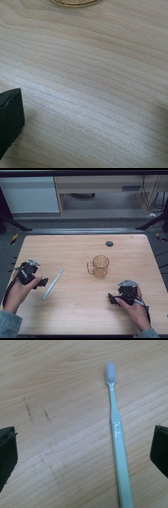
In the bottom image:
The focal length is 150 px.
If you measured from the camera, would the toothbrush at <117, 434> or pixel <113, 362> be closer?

toothbrush at <117, 434>

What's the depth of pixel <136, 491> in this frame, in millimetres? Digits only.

173

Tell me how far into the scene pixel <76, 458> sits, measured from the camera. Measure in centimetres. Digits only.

18.4

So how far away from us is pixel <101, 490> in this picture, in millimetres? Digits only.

173

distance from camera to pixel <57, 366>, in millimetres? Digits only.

225

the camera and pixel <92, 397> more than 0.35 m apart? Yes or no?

No

